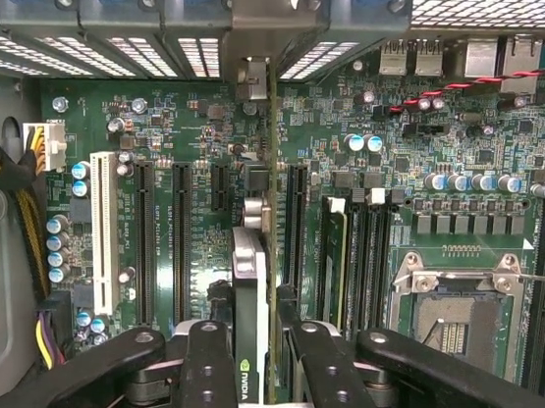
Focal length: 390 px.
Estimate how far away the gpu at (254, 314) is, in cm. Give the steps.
Actual span ≈ 1.1 cm
Edge pixels: (235, 315), (268, 314)
Span in the image = √((268 − 235)² + (315 − 314)²) = 33 px
Depth = focal length × actual span / span in the image = 390 × 1.1 / 33 = 13.0 cm
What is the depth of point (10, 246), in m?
0.189
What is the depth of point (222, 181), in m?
0.205
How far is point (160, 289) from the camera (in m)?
0.216
